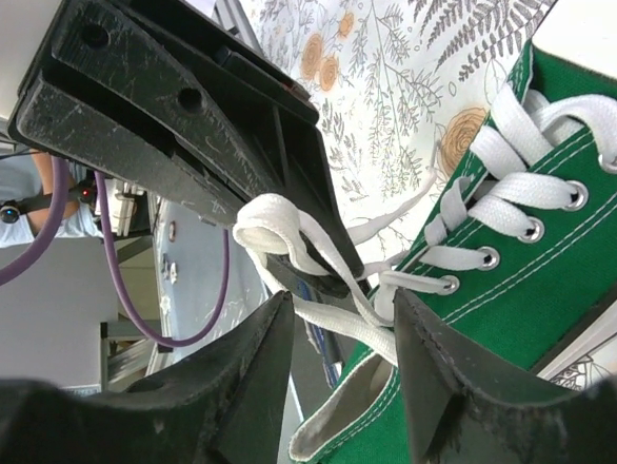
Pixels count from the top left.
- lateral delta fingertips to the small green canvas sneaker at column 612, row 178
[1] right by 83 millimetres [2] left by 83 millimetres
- [1]
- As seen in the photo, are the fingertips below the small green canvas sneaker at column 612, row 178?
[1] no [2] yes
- [2]
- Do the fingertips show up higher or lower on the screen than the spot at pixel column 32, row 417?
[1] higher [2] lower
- [1]
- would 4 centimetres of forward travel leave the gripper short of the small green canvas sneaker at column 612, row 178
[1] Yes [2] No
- [2]
